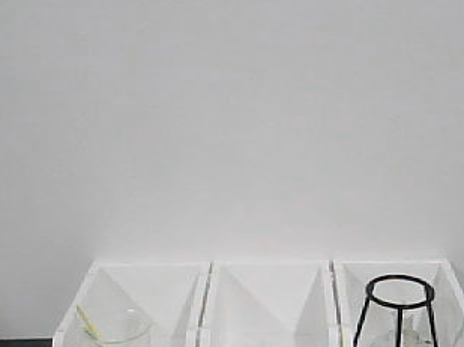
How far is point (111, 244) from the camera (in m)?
0.957
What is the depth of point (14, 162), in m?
0.921
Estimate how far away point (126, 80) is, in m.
0.877
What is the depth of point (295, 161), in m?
0.925
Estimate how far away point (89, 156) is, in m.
0.911
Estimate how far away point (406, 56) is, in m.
0.879
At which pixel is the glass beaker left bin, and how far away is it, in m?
(111, 341), 0.986 m
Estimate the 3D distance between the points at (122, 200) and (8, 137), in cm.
15.5
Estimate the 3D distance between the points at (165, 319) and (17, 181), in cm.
25.8
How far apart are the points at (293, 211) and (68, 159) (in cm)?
28.7
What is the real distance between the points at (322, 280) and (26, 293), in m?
0.397
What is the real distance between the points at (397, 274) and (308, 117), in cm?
23.5
